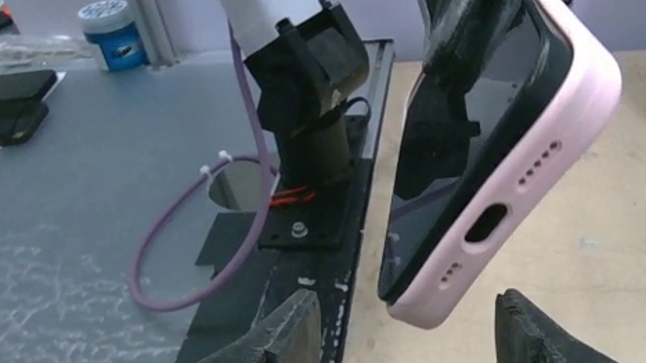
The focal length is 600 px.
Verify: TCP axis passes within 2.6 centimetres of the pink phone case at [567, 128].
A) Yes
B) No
B) No
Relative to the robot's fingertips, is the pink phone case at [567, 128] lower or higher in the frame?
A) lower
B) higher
B) higher
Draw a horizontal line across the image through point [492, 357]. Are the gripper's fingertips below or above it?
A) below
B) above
B) above
